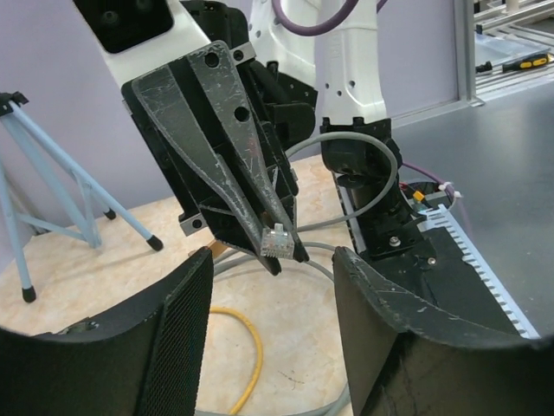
1. What's the distance to the point at x=551, y=146 from the camera position, in inches?
Approximately 21.4 inches
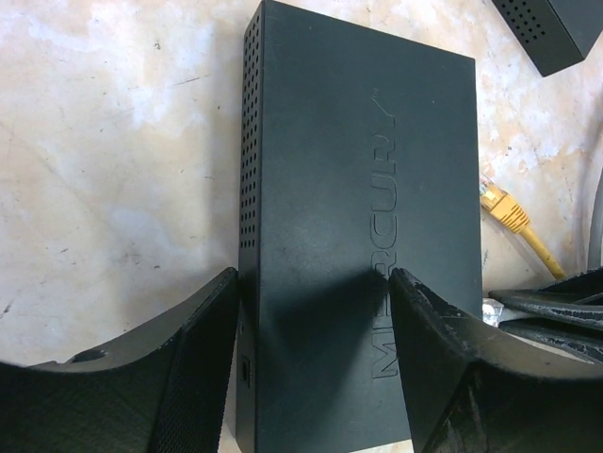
2. What's the distance to the point at x=239, y=98 from the camera position, in inches?
Approximately 6.4 inches
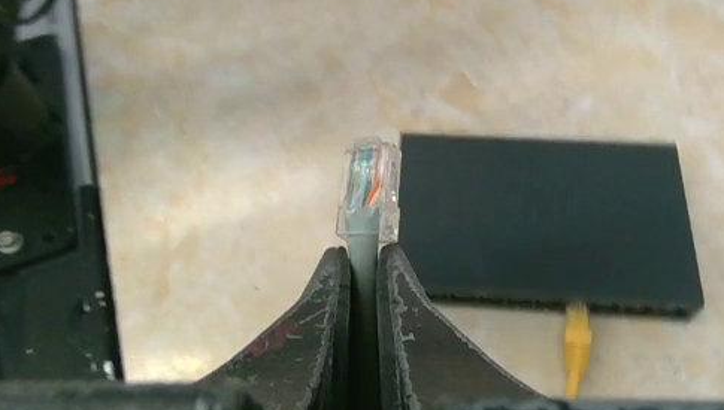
3. What's the distance to the point at x=547, y=389 from the camera position, in inches?
Approximately 12.6 inches
